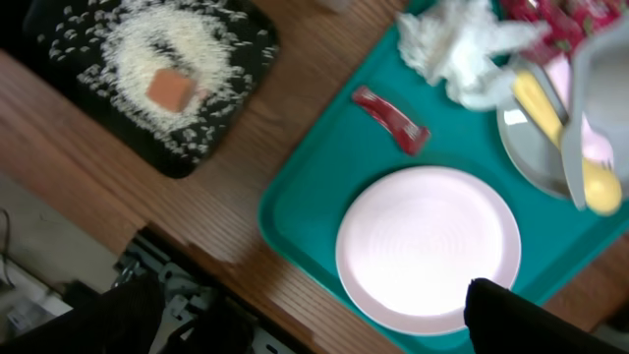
Find: distance between gripper tips and the teal tray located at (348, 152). [centimetres] Roughly is fine.
around 25 cm

The yellow plastic spoon: still ahead of the fingertips after they advance 8.5 cm in the direction they face? Yes or no?
yes

Which way should the end effector shift to line up with the yellow plastic spoon, left or right?
right

